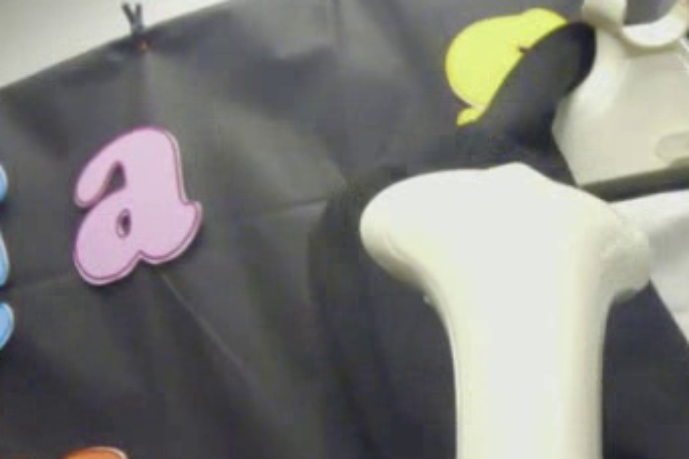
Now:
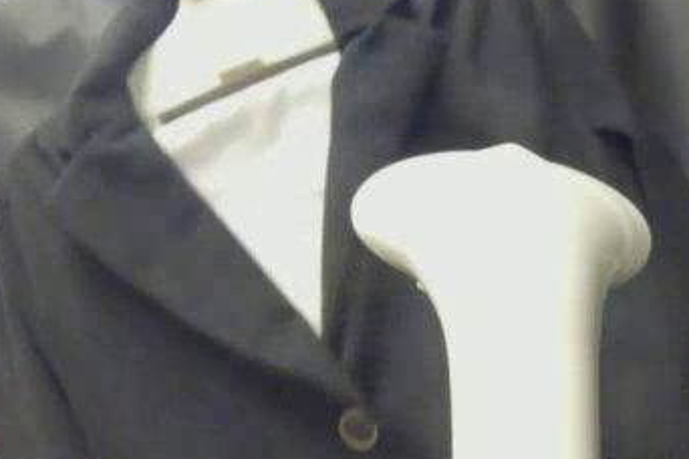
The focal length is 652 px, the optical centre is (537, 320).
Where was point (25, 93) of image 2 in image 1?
[259, 108]
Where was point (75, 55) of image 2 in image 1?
[335, 80]
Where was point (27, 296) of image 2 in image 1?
[361, 374]
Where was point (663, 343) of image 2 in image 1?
out of view
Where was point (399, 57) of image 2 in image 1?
out of view
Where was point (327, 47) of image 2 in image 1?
out of view
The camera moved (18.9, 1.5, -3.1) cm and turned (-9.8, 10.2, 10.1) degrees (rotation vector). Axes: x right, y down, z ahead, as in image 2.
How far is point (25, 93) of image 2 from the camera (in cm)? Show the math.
Match in image 1: (259, 108)
Lens distortion: too large to triangulate
Depth ≈ 65.2 cm
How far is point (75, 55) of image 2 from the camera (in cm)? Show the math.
Match in image 1: (335, 80)
Lens distortion: too large to triangulate
Depth ≈ 67.1 cm
